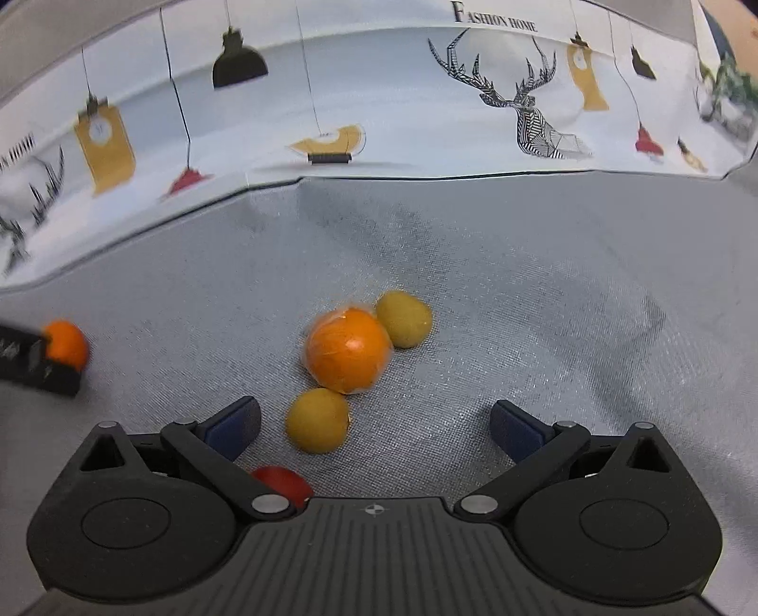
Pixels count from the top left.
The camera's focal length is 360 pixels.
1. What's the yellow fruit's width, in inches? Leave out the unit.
1.0
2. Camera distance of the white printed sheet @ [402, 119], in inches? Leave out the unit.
11.4
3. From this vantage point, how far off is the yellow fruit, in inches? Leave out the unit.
5.1
